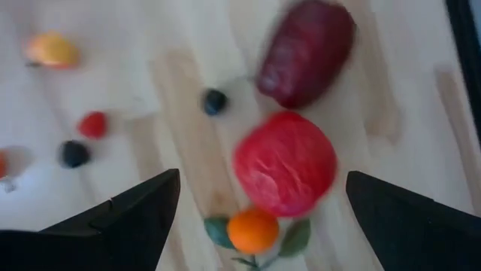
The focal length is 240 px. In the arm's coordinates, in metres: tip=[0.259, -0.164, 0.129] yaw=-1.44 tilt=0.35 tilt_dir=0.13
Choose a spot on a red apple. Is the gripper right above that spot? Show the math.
Red apple: pixel (285, 162)
Spot straight below the gripper: (257, 165)
Error right in the image ≈ 0.018 m
Error up in the image ≈ 0.003 m
Image right, in the arm's axes = (cos(yaw), sin(yaw)) = (cos(-1.44), sin(-1.44)) = (0.130, -0.991)
Image up, in the arm's axes = (-sin(yaw), cos(yaw)) = (0.991, 0.130)
Move = error right * image right + error up * image up = 0.018 * (0.130, -0.991) + 0.003 * (0.991, 0.130) = (0.005, -0.017) m
Goal = tip + move = (0.259, -0.164) + (0.005, -0.017) = (0.264, -0.181) m
Length of the move = sqrt(0.005^2 + (-0.017)^2) = 0.018 m
Lined up (within 0.02 m)? 0.018 < 0.02, so yes
